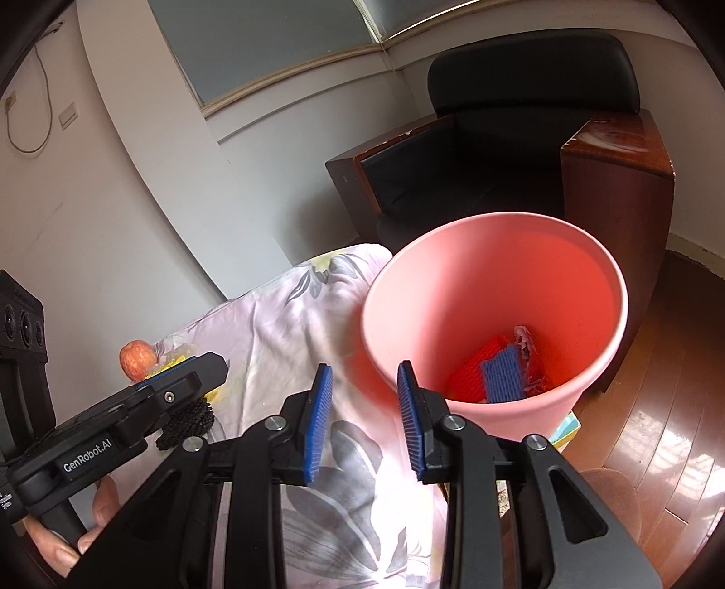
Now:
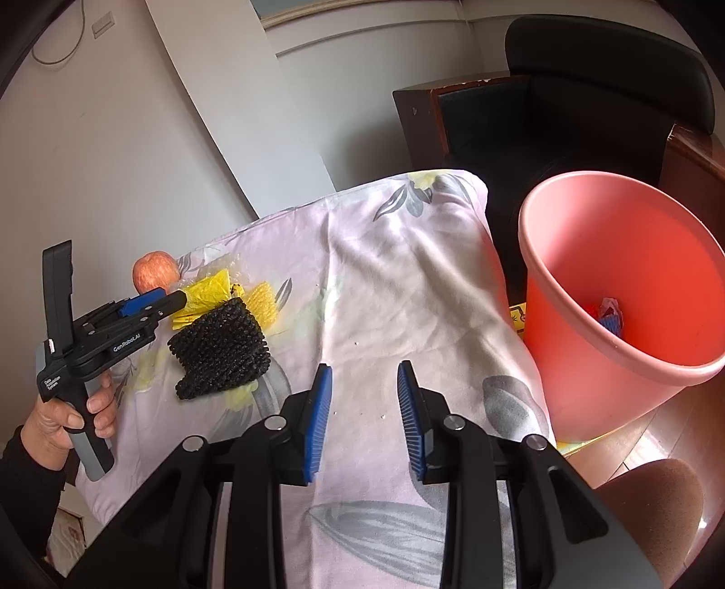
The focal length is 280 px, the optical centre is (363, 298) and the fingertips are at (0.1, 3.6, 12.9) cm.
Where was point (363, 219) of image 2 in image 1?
[278, 305]
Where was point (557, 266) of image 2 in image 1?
[451, 312]
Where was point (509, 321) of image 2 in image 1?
[355, 380]
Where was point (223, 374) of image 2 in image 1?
[183, 431]
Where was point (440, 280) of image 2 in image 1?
[314, 352]
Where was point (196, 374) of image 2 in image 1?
[168, 432]
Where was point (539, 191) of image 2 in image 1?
[394, 262]
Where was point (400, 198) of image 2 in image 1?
[306, 282]
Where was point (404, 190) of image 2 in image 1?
[308, 275]
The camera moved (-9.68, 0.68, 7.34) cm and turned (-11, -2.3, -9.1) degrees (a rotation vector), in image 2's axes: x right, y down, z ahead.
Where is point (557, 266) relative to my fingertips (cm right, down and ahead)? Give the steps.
Same point in image 1: (451, 312)
Lens distortion: too large to triangulate
Estimated depth ~ 24.9 cm
Right of the camera ~ 21.1 cm
Down from the camera ~ -3.6 cm
From the fingertips = (right, down, depth) - fingertips = (21.1, -3.6, 24.9) - (0.1, 3.6, 12.9) = (21.0, -7.2, 12.0) cm
Would closing now pinch that exact spot? no
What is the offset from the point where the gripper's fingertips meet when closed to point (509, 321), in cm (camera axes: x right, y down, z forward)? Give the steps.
Same point in image 1: (355, 380)
Lens distortion: too large to triangulate
Estimated depth ~ 15.7 cm
Right of the camera ~ 9.1 cm
Down from the camera ~ 1.4 cm
From the fingertips = (right, down, depth) - fingertips = (9.1, 1.4, 15.7) - (0.1, 3.6, 12.9) = (9.0, -2.2, 2.8) cm
Would closing now pinch that exact spot? no
